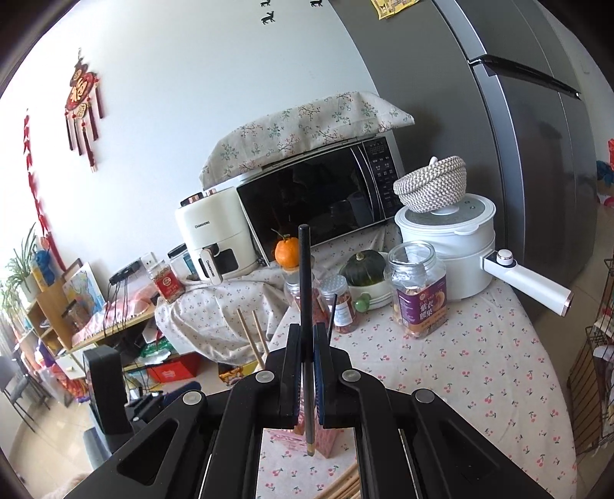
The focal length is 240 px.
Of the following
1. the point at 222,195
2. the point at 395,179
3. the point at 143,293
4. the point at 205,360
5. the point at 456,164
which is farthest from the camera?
the point at 205,360

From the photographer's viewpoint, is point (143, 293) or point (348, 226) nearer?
point (348, 226)

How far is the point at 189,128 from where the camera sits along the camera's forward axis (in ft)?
2.528

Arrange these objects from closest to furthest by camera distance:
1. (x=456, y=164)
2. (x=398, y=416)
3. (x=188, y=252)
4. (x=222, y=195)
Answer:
1. (x=398, y=416)
2. (x=456, y=164)
3. (x=222, y=195)
4. (x=188, y=252)

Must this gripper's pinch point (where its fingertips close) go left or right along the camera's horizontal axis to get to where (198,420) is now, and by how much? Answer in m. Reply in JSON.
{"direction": "left", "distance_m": 0.035}

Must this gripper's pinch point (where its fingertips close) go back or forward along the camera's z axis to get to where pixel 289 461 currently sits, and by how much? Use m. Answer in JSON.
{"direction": "forward", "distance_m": 0.147}

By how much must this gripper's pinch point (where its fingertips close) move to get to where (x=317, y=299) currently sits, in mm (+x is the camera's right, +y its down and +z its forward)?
(18, 25, 362)

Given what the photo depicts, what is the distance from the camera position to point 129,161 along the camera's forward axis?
2.544 ft

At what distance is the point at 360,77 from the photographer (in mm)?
732

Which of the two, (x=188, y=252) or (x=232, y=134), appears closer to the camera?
(x=232, y=134)

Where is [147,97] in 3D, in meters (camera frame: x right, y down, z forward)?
(-0.738, -0.787, 0.666)

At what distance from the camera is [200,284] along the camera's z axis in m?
0.768

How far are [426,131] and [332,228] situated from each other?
462mm

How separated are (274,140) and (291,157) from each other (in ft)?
0.220

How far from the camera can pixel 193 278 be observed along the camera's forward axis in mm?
830

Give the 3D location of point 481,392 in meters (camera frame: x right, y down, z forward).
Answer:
(0.265, 0.188, 0.255)

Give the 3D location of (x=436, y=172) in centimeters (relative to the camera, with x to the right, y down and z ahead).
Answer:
(24.1, -18.3, 37.1)

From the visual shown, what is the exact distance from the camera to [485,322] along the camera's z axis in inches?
14.16

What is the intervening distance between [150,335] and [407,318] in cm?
103.4

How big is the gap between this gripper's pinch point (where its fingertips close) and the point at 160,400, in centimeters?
21.4

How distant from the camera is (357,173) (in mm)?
606

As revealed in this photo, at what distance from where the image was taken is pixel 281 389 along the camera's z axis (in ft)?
0.251

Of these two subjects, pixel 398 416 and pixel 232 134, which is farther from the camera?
pixel 232 134

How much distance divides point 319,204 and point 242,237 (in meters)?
0.276

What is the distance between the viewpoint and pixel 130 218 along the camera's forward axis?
0.886 meters

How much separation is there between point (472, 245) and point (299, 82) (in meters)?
0.875

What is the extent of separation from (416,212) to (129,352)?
1.259 meters
